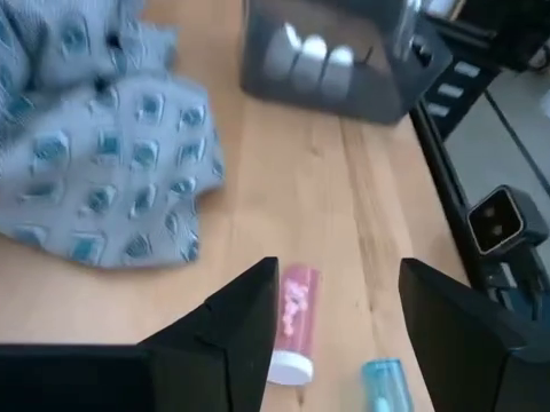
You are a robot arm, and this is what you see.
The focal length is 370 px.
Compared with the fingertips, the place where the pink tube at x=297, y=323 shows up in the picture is lower.
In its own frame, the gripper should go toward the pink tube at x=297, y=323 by 1.3 centimeters to the left and 6.7 centimeters down.
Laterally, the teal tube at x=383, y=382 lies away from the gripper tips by 3.2 centimeters to the right.
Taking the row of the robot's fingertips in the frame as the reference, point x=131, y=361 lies below it.
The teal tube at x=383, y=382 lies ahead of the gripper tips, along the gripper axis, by 5.3 centimeters.
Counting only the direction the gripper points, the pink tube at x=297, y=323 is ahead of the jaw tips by 6.6 centimeters.
